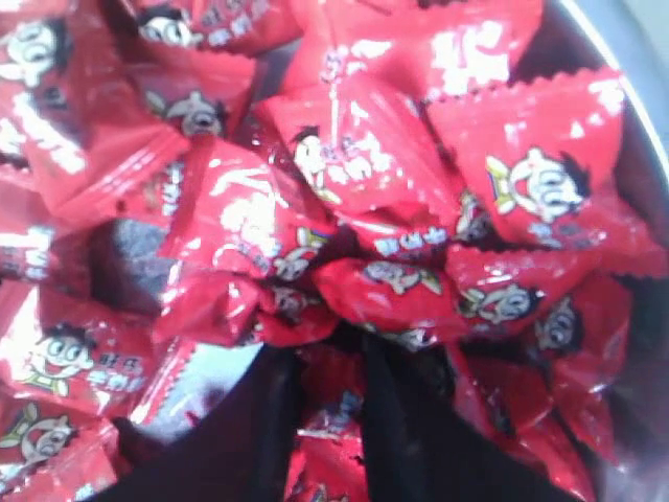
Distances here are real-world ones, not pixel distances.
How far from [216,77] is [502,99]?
0.052 metres

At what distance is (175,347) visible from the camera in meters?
0.126

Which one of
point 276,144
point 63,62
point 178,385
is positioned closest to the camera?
point 63,62

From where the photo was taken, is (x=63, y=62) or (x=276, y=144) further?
(x=276, y=144)

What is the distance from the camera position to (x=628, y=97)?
0.080m

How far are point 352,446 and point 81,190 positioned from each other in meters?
0.089

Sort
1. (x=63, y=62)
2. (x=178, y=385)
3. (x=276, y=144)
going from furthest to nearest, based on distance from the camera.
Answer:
(x=178, y=385)
(x=276, y=144)
(x=63, y=62)

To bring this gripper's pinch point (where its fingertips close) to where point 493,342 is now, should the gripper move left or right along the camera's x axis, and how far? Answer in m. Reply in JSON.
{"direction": "right", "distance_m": 0.035}

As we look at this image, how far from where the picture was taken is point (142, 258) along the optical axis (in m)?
0.123

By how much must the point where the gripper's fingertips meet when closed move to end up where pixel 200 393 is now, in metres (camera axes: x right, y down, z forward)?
(-0.034, 0.011, 0.013)

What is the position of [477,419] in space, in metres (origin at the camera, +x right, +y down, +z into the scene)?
(0.028, 0.037, 0.101)

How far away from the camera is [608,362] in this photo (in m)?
0.104

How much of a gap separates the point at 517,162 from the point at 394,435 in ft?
0.156

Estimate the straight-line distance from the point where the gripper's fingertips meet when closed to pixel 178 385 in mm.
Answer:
41

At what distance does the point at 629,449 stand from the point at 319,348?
6.9 centimetres

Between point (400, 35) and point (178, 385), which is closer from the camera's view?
point (400, 35)

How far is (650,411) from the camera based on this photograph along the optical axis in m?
0.105

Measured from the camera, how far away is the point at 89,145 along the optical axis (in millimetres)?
83

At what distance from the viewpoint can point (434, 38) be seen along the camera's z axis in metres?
0.087

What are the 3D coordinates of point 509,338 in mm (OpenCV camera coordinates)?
(37, 23, 108)

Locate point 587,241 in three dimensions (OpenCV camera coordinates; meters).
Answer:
(0.045, 0.002, 0.091)

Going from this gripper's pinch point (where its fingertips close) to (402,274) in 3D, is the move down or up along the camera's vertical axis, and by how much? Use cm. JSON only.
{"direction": "up", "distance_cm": 2.4}

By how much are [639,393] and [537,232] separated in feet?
0.151

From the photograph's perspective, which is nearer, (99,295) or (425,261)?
(425,261)

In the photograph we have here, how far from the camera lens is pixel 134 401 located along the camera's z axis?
0.125 m

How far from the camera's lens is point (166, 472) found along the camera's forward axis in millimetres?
64

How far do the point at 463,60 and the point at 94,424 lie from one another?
0.392ft
